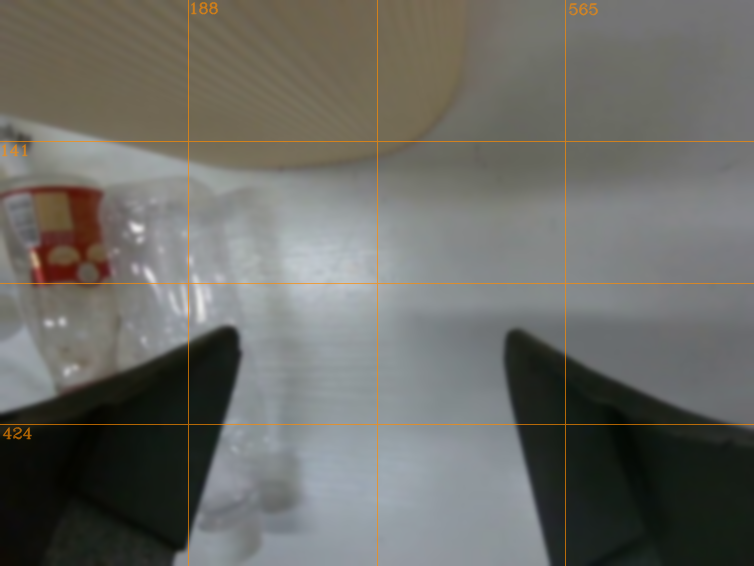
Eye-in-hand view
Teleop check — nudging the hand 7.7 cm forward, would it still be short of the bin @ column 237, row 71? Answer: No.
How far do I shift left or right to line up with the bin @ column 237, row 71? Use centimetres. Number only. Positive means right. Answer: -3.8
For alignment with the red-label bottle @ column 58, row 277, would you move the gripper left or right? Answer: left
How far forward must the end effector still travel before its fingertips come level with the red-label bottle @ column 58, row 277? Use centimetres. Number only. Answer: 8.6
